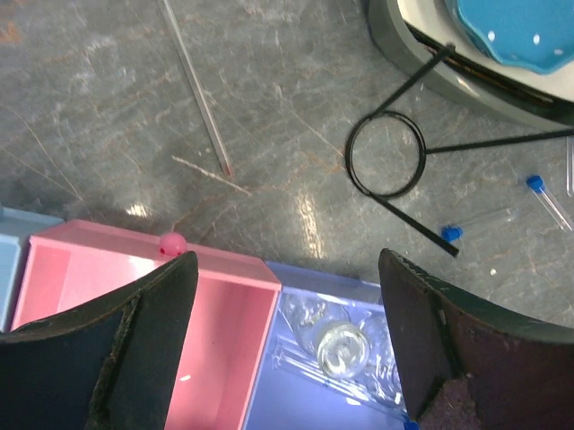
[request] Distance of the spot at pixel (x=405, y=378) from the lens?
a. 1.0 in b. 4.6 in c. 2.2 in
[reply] b
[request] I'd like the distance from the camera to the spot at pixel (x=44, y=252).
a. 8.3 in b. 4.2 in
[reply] a
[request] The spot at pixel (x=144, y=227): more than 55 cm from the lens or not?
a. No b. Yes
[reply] a
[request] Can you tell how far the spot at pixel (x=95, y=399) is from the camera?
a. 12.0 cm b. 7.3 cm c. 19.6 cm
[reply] b
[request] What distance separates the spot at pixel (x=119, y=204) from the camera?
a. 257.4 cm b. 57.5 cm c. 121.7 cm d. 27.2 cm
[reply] d
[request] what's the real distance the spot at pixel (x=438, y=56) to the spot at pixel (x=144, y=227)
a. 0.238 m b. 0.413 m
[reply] a
